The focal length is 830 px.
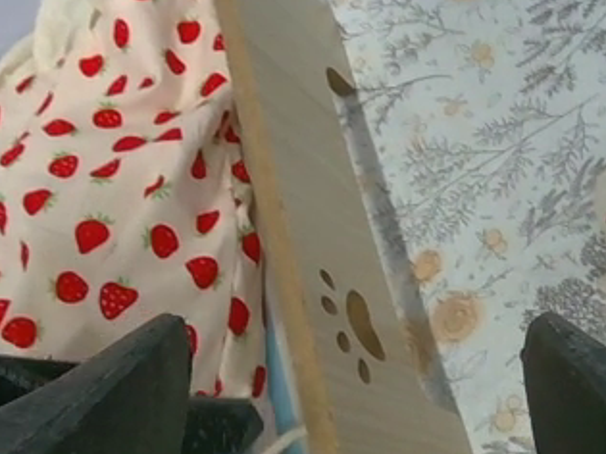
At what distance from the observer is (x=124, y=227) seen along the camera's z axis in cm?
39.2

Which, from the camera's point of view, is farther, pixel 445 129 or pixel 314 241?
pixel 445 129

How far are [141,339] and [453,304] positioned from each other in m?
0.374

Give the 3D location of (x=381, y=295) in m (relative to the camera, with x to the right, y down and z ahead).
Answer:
(0.042, 0.036, 0.439)

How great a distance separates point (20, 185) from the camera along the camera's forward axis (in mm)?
424

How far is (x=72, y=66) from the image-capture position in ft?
1.701

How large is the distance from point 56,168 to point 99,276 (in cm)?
7.4

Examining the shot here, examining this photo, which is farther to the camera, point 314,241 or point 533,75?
point 533,75

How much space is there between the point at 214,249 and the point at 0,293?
10.4cm

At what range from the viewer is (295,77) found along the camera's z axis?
48.0 centimetres

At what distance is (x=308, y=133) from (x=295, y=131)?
15 millimetres

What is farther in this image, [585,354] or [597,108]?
[597,108]

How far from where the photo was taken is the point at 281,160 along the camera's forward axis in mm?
404

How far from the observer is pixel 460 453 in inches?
16.90

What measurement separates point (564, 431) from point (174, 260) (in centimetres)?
28.5

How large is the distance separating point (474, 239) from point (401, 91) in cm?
12.7

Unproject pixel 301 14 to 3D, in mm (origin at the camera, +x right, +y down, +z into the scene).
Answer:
(0, -140, 550)

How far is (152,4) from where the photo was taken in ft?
1.594

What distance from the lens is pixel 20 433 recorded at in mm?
93

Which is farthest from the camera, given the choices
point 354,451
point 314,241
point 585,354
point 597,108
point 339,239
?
point 597,108

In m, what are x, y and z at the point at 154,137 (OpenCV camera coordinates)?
(-0.076, -0.046, 0.438)

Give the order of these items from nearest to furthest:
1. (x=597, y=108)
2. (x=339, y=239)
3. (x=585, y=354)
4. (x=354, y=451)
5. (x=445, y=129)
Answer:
(x=585, y=354) → (x=354, y=451) → (x=339, y=239) → (x=597, y=108) → (x=445, y=129)

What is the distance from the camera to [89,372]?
11.3 centimetres
